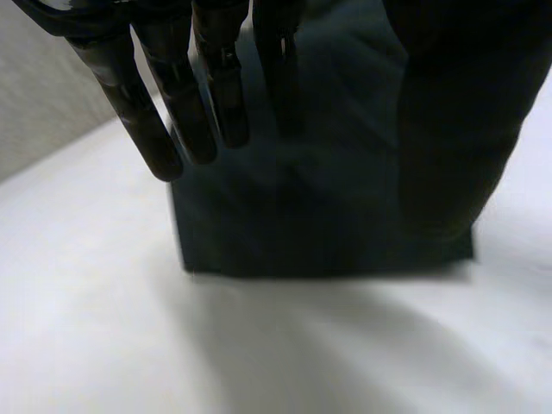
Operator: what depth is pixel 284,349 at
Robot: The depth is 28.0 cm.
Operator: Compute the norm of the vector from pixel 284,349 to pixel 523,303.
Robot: Around 19.5 cm, point to point.
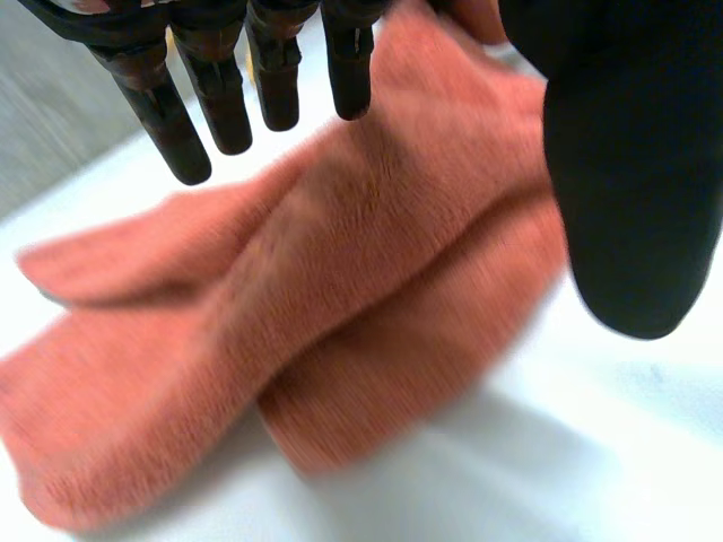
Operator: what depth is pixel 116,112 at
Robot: The depth is 68.4 cm.
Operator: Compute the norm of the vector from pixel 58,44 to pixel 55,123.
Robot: Around 10.7 cm, point to point.
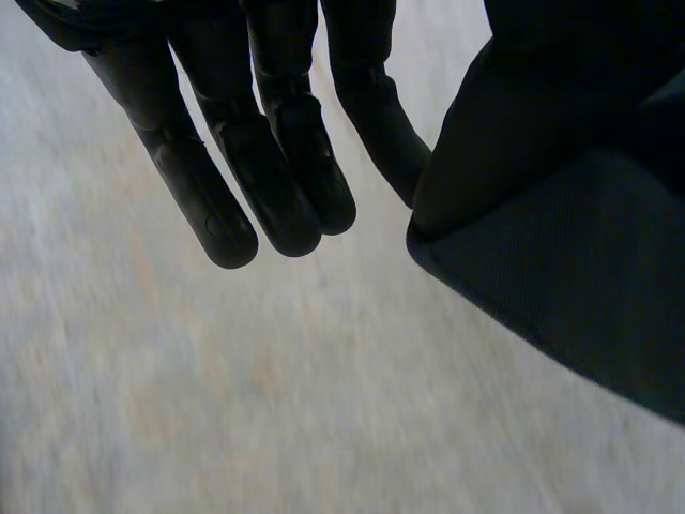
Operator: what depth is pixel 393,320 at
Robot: The depth is 54.5 cm.
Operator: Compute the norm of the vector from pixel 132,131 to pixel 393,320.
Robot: Around 46.6 cm, point to point.
